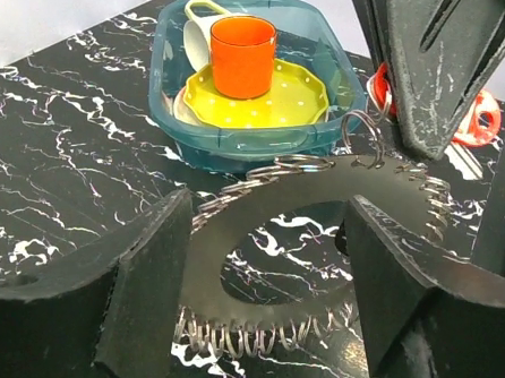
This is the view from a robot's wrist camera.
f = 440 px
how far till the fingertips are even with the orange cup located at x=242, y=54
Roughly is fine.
0.37 meters

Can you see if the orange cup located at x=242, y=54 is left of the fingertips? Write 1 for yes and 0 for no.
1

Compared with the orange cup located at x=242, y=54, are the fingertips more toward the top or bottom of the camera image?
bottom

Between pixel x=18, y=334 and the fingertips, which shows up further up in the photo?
the fingertips

